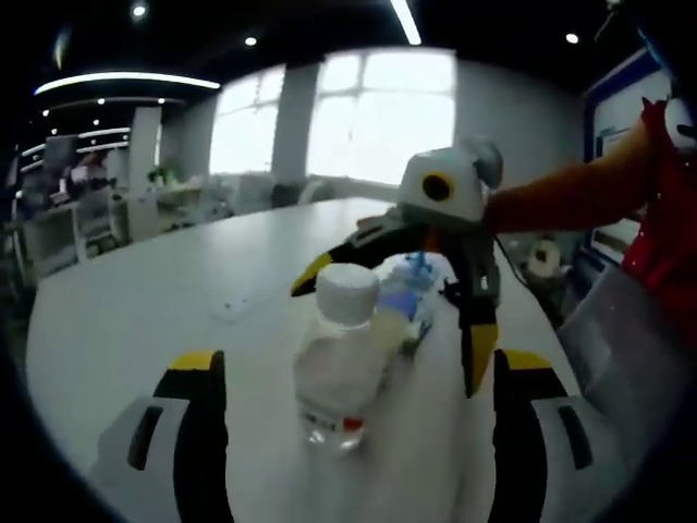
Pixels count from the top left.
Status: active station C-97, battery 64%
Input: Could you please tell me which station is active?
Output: The active station is C-97.
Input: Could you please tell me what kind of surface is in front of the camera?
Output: A white tabletop
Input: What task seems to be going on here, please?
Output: Picking up or handling bottles
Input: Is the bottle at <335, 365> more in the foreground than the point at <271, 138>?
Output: yes
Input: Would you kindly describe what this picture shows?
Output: A fisheye view from a gripper shows a clear bottle with a white cap on a white table, with another yellow-tipped gripper and a person's arm nearby in a room with bright windows.
